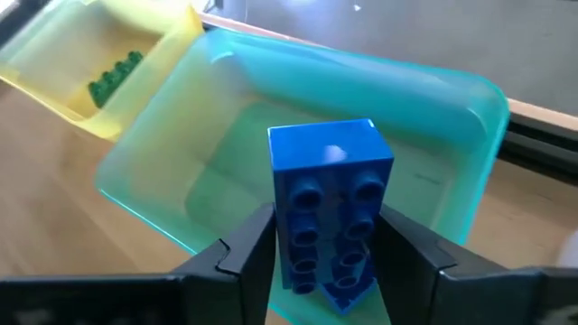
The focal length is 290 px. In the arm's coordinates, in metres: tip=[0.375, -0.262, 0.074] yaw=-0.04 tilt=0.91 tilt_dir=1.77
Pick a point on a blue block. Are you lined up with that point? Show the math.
Blue block: pixel (330, 208)
Going straight down, the gripper lands at: (323, 213)
Error right in the image ≈ 0.007 m
Error up in the image ≈ -0.008 m
Image right, in the arm's axes = (cos(yaw), sin(yaw)) = (cos(-0.04), sin(-0.04)) = (0.999, -0.040)
Image up, in the arm's axes = (-sin(yaw), cos(yaw)) = (0.040, 0.999)
Move = error right × image right + error up × image up = 0.007 × (0.999, -0.040) + (-0.008) × (0.040, 0.999) = (0.007, -0.008) m
Target = tip + move = (0.375, -0.262) + (0.007, -0.008) = (0.382, -0.270) m
Distance to move = √(0.007² + (-0.008)²) = 0.011 m
Lined up (within 0.02 m)? 0.011 < 0.02, so yes
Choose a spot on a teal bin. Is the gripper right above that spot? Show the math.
Teal bin: pixel (226, 162)
Going straight down, the gripper lands at: (323, 213)
Error right in the image ≈ -0.092 m
Error up in the image ≈ 0.077 m
Image right, in the arm's axes = (cos(yaw), sin(yaw)) = (cos(-0.04), sin(-0.04)) = (0.999, -0.040)
Image up, in the arm's axes = (-sin(yaw), cos(yaw)) = (0.040, 0.999)
Move = error right × image right + error up × image up = -0.092 × (0.999, -0.040) + 0.077 × (0.040, 0.999) = (-0.089, 0.081) m
Target = tip + move = (0.375, -0.262) + (-0.089, 0.081) = (0.286, -0.181) m
Distance to move = √((-0.089)² + 0.081²) = 0.120 m
Lined up (within 0.02 m)? 0.120 ≥ 0.02, so no
